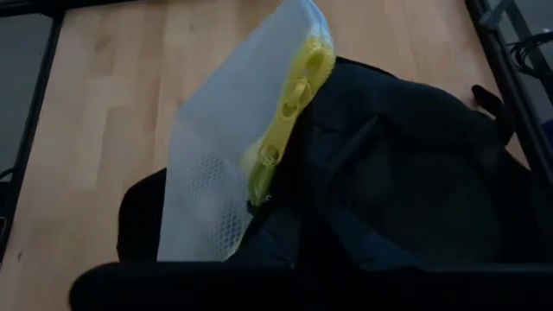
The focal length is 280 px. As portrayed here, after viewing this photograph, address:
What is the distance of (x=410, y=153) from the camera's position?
12.74 inches

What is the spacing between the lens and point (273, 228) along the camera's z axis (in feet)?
0.246

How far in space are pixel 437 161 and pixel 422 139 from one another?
0.032 meters

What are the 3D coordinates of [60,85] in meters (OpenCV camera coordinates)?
(-0.372, -0.122, 0.476)

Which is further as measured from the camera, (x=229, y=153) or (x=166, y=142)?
(x=166, y=142)

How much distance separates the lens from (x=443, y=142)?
32.9 cm

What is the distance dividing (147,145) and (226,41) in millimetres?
217

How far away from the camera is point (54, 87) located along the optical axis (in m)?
0.476

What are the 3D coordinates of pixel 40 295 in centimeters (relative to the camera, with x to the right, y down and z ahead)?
(-31.1, 18.2, 36.3)

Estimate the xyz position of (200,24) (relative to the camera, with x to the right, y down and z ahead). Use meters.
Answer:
(-0.138, -0.234, 0.496)

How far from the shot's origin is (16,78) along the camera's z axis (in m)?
0.487

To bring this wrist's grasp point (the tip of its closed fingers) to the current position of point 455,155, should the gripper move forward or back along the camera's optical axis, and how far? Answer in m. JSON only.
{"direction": "forward", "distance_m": 0.222}

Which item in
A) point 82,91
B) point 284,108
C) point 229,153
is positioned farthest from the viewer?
point 82,91

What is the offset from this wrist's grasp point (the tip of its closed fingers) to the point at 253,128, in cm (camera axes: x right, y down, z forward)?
(-2.1, -3.1, 1.2)

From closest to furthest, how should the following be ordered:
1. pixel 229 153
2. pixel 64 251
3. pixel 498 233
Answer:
1. pixel 229 153
2. pixel 498 233
3. pixel 64 251

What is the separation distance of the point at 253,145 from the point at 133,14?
542mm

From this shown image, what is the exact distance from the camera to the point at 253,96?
0.403ft

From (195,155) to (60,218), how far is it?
38.2 centimetres

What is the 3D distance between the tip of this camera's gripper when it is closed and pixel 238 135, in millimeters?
43

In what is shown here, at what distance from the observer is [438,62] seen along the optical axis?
43.1 cm

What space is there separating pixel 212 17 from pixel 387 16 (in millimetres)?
303

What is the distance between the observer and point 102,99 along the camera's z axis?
0.459 meters

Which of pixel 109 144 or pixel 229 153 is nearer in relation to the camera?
pixel 229 153

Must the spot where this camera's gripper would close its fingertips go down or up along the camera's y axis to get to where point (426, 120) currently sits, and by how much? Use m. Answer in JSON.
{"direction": "up", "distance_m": 0.060}

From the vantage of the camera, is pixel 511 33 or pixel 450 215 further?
pixel 511 33

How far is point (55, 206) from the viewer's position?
40.3 centimetres

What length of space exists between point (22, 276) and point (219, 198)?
0.423m
